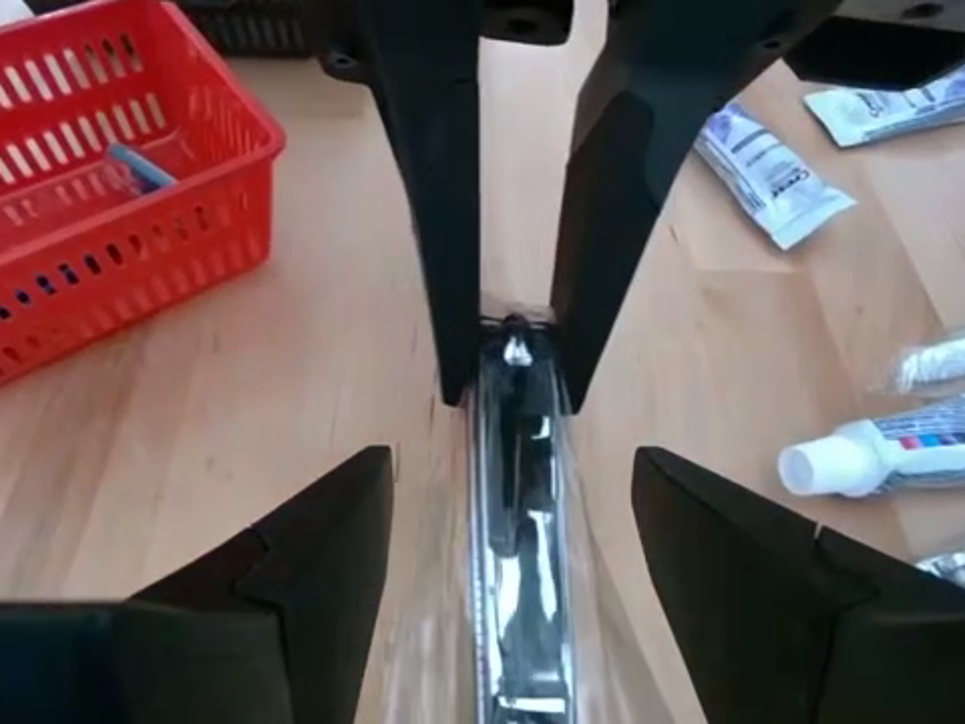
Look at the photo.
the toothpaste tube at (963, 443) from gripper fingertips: 177 mm
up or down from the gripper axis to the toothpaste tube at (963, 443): down
